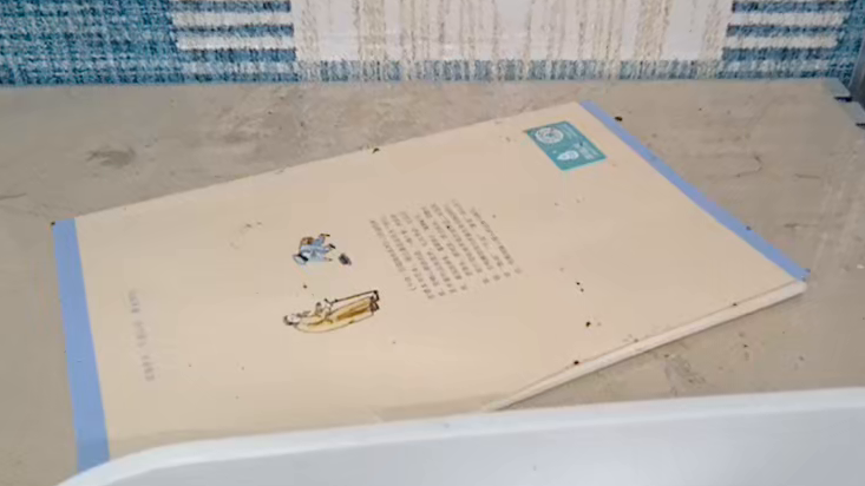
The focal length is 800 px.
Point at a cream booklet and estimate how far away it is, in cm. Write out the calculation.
Location: (437, 274)
Opposite edges: (69, 362), (722, 210)
Size in the image = sqrt((722 - 69)^2 + (362 - 210)^2) = 670 px
Physical size ≈ 27.1 cm
Depth = focal length * physical size / size in the image = 800 * 27.1 / 670 = 32.4 cm
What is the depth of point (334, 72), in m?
0.485
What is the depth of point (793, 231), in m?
0.350
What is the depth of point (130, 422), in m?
0.260
